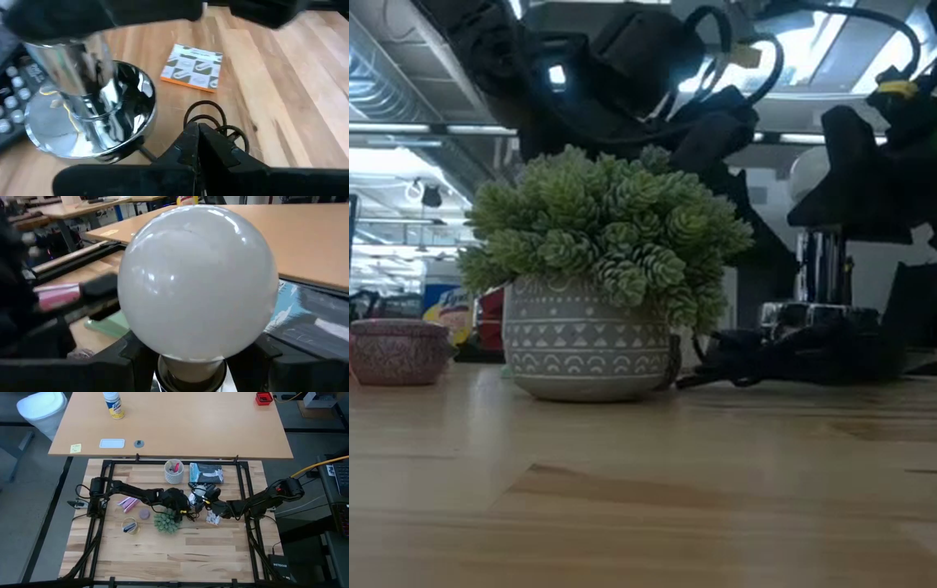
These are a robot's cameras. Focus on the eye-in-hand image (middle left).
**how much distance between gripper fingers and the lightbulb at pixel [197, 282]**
58 millimeters

